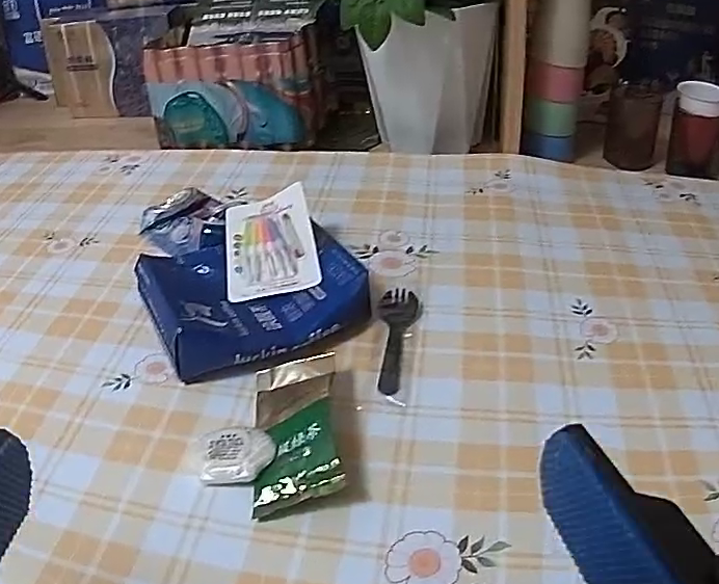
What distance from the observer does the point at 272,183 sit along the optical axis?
0.654 m

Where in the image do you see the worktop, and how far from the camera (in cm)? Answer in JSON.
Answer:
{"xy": [649, 320], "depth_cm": 46.3}

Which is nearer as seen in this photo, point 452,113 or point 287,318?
point 287,318

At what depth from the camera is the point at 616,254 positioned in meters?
0.536

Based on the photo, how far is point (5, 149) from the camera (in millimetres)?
869

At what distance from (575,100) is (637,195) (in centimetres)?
14.0

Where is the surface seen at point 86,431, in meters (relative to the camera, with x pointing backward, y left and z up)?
(-0.379, 0.173, -0.092)

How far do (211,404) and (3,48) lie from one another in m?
0.981

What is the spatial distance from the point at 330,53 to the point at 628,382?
592 mm

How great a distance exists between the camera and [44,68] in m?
1.020

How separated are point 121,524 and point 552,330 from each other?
0.319 meters

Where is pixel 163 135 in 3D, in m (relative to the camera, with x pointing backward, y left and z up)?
(-0.764, 0.245, 0.197)

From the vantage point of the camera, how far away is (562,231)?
22.38 inches

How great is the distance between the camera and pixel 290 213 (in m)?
0.513

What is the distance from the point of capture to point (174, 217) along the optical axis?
0.573 m

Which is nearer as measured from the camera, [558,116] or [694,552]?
[694,552]

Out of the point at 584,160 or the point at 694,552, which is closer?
the point at 694,552

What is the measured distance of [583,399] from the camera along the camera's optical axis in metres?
0.399
